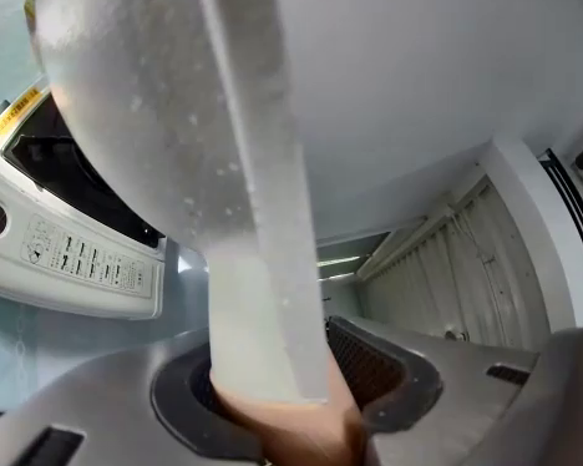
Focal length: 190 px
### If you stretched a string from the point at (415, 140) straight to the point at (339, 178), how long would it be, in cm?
48.3 centimeters

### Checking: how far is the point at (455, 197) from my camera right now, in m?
1.406 meters

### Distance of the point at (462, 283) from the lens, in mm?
1612 millimeters

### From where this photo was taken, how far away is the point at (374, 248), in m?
3.490 meters

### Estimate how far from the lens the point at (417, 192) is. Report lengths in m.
1.369 meters

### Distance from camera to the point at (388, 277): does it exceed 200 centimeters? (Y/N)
Y

